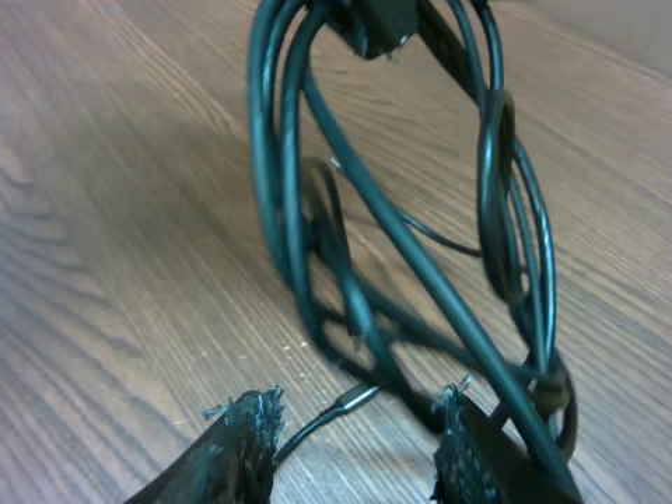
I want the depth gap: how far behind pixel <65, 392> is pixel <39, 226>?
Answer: Around 6.8 cm
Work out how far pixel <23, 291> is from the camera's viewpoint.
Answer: Around 31.5 cm
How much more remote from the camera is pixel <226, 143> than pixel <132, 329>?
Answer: Around 9.1 cm
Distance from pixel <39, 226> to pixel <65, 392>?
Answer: Around 13.5 cm
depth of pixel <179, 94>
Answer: Around 42.6 cm
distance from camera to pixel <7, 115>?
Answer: Around 41.3 cm
